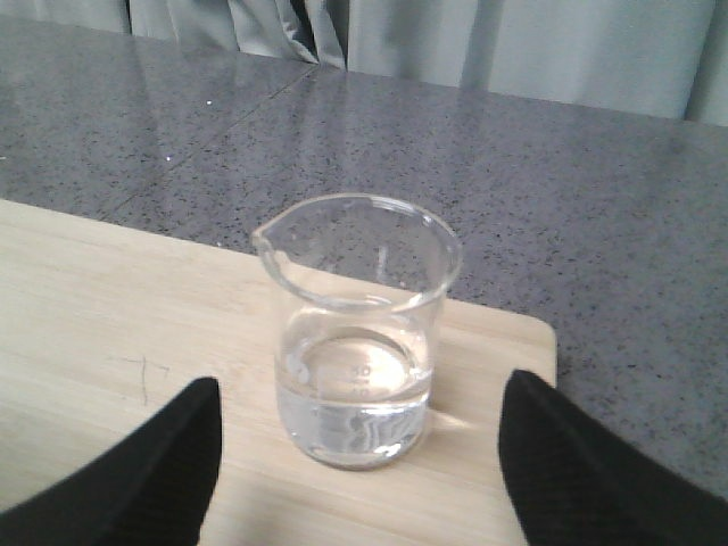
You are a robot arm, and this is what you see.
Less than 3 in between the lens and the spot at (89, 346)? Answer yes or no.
no

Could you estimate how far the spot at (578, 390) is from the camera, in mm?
~205 mm

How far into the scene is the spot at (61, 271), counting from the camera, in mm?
~214 mm

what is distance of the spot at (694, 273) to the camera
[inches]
~10.8 in

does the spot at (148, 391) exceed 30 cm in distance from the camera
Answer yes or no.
no

